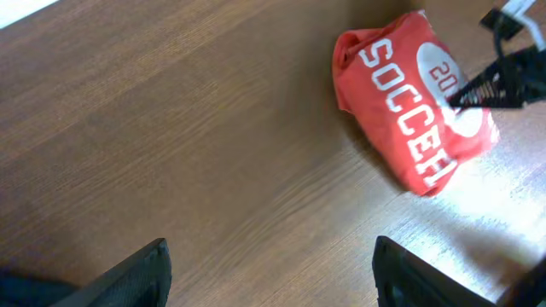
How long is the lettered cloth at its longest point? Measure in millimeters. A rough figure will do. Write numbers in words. two hundred forty-six millimetres
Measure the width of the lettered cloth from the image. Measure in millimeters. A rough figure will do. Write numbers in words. one hundred fifty-eight millimetres
